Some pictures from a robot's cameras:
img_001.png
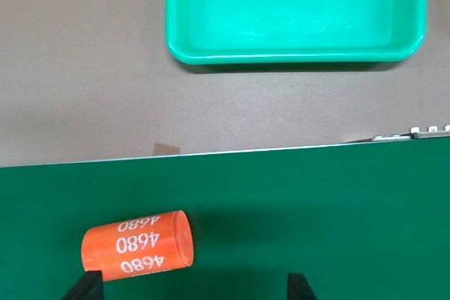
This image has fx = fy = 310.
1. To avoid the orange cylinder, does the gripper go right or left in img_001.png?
Right.
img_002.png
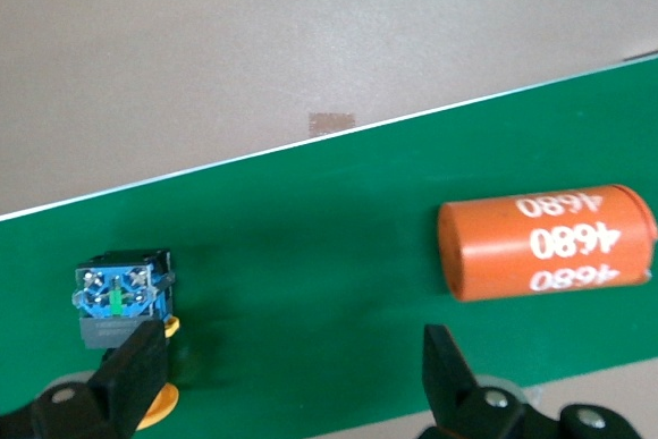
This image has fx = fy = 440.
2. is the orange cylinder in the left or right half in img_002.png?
Right.
